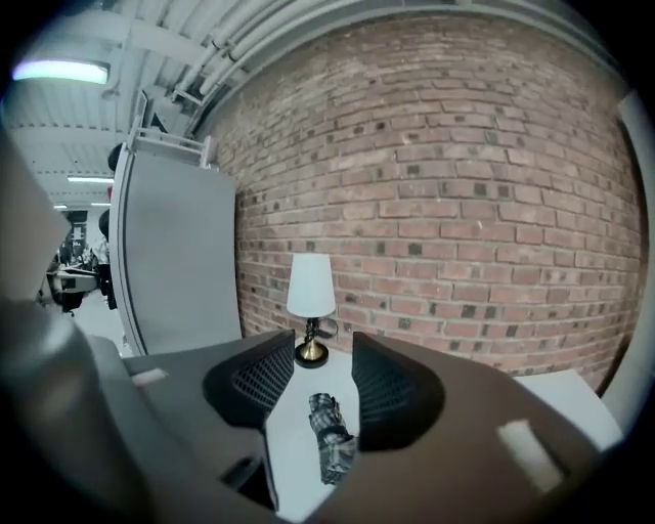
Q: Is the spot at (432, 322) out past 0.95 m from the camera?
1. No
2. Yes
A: 1
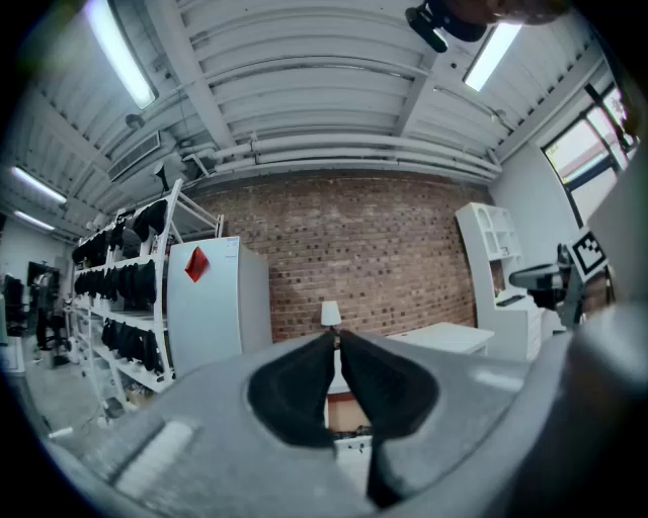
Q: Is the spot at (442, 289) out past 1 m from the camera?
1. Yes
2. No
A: 1
